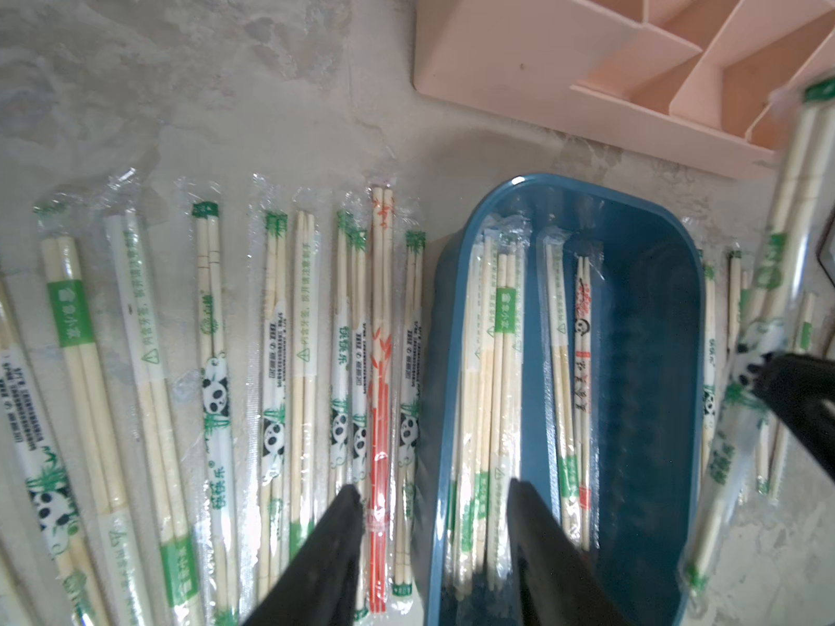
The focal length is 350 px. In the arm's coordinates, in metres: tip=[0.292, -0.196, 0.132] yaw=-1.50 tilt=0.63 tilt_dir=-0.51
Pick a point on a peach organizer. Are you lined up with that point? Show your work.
Peach organizer: at (654, 76)
Where the gripper would land if it went straight down: (369, 411)
Gap right in the picture ≈ 0.176 m
Gap up in the picture ≈ 0.193 m
Picture right, in the arm's axes = (cos(yaw), sin(yaw)) = (cos(-1.50), sin(-1.50)) = (0.071, -0.997)
Picture up, in the arm's axes = (-sin(yaw), cos(yaw)) = (0.997, 0.071)
Move = gap right · picture right + gap up · picture up = 0.176 · (0.071, -0.997) + 0.193 · (0.997, 0.071) = (0.205, -0.162) m
Goal = tip + move = (0.292, -0.196) + (0.205, -0.162) = (0.497, -0.358) m
Length of the move = √(0.205² + (-0.162)²) = 0.261 m
Lined up (within 0.02 m)? 0.261 ≥ 0.02, so no
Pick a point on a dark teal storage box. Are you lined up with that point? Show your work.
Dark teal storage box: at (650, 298)
Where the gripper would land if it went straight down: (369, 411)
Gap right in the picture ≈ 0.171 m
Gap up in the picture ≈ 0.058 m
Picture right, in the arm's axes = (cos(yaw), sin(yaw)) = (cos(-1.50), sin(-1.50)) = (0.071, -0.997)
Picture up, in the arm's axes = (-sin(yaw), cos(yaw)) = (0.997, 0.071)
Move = gap right · picture right + gap up · picture up = 0.171 · (0.071, -0.997) + 0.058 · (0.997, 0.071) = (0.070, -0.166) m
Goal = tip + move = (0.292, -0.196) + (0.070, -0.166) = (0.362, -0.362) m
Length of the move = √(0.070² + (-0.166)²) = 0.180 m
Lined up (within 0.02 m)? 0.180 ≥ 0.02, so no
